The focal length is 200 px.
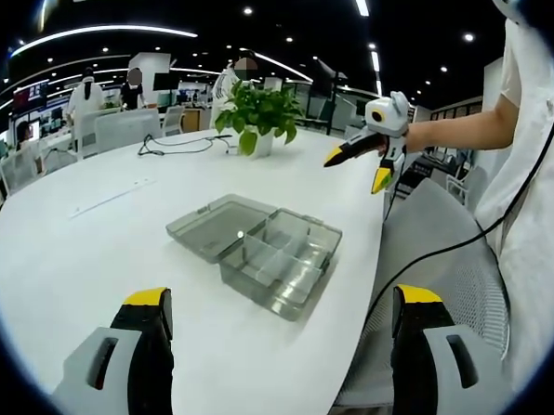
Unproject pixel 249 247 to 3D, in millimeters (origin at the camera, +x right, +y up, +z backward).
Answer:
(-37, -54, -258)

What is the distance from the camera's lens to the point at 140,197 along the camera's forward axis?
0.385m

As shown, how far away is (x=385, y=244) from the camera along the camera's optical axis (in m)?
0.349

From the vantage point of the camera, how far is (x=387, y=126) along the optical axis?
0.934ft

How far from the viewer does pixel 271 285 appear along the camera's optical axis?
0.796 ft

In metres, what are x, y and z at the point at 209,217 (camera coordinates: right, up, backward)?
(-0.117, -0.018, -0.325)

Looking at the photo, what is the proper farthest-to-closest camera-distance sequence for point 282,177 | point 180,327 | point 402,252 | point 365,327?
1. point 282,177
2. point 402,252
3. point 365,327
4. point 180,327

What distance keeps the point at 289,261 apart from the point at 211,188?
31.8 cm

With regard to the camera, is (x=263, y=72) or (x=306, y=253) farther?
(x=263, y=72)

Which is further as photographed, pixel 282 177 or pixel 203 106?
pixel 203 106

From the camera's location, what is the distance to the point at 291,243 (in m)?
0.315

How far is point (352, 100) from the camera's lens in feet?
14.755

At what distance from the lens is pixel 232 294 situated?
0.733 ft

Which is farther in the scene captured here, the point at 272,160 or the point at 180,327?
the point at 272,160

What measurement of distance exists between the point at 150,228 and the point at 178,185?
191 millimetres

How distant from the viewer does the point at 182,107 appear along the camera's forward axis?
2.443m

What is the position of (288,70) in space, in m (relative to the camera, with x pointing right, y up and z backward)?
(0.318, 3.974, -4.649)

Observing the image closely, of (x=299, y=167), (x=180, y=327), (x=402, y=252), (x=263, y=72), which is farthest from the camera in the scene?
(x=263, y=72)

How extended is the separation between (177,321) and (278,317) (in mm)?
119

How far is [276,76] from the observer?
482.5 centimetres

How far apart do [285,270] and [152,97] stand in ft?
18.092

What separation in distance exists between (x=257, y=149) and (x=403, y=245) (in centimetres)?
60.1

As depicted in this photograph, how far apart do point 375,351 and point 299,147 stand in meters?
1.016
